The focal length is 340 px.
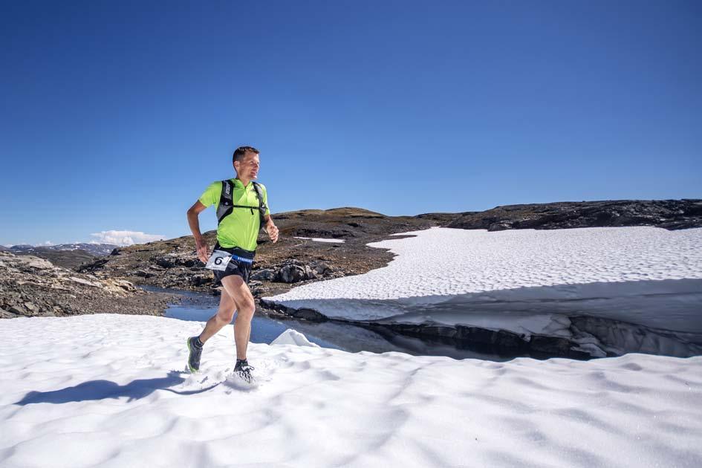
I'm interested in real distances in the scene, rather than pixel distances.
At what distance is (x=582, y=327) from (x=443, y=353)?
11.1ft

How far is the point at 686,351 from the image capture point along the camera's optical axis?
21.8 feet

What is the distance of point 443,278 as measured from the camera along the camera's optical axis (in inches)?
472

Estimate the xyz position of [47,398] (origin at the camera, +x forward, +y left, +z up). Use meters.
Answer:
(2.98, 2.69, -1.46)

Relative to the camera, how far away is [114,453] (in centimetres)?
196

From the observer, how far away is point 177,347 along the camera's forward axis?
215 inches

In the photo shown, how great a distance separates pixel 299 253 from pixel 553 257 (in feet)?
52.8

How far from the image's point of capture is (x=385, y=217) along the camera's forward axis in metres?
66.4

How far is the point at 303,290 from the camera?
14.4 metres

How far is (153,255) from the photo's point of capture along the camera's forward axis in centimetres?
3506

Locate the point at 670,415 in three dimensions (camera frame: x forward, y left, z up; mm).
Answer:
(2338, -2221, -1263)

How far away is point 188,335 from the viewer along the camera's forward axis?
6.64m

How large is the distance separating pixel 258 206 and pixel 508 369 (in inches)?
130

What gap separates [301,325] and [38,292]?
30.2 ft

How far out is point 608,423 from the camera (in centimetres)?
225

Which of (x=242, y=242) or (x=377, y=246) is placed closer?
(x=242, y=242)

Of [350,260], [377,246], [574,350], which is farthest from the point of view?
[377,246]

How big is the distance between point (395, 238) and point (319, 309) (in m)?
21.7

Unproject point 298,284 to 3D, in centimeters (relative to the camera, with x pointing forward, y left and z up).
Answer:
(1622, 254, -245)

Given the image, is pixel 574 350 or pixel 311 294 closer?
pixel 574 350

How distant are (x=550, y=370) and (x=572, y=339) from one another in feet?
15.6

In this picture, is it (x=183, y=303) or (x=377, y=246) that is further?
(x=377, y=246)

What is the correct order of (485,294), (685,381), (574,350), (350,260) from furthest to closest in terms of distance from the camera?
(350,260) > (485,294) > (574,350) > (685,381)
